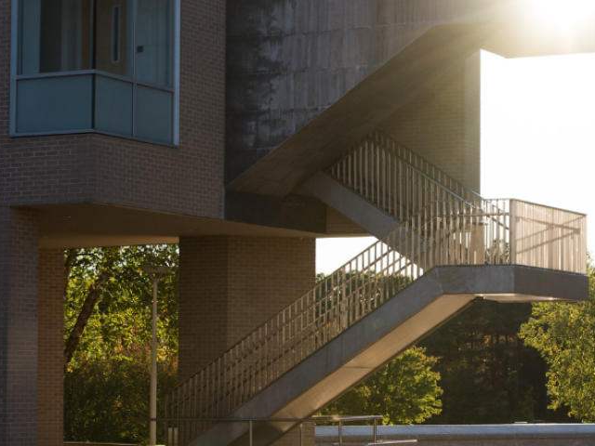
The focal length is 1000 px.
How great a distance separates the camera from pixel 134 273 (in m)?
33.3

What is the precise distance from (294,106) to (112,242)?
7.29 m

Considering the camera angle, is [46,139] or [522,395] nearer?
[46,139]

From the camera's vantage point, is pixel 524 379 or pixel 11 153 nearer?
pixel 11 153

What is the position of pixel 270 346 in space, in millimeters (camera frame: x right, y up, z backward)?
(-515, -2313, -18757)

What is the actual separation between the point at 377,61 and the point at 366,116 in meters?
1.60

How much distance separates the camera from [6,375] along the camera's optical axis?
15379 millimetres

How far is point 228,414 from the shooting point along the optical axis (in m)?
18.0

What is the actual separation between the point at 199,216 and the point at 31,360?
12.1 ft

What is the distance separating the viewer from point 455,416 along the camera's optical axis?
7231cm

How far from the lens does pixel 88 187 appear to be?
15381 mm

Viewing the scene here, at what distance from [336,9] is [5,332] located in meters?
7.80

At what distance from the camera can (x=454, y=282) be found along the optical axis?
50.9ft

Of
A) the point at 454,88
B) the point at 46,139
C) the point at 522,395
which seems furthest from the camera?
the point at 522,395

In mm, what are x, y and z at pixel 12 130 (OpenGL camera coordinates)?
(-4525, 1469, -15911)

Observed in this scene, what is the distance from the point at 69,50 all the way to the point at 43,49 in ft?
1.36

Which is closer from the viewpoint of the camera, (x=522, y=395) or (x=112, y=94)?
(x=112, y=94)

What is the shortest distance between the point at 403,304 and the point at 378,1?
5251mm

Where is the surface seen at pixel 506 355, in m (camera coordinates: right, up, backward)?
(15.92, -10.11, -76.01)

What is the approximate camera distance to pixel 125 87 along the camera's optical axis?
16.3 metres

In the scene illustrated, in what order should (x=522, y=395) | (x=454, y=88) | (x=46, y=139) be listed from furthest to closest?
(x=522, y=395) > (x=454, y=88) > (x=46, y=139)

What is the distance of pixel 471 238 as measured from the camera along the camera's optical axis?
1555 cm

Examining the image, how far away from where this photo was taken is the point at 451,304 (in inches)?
642
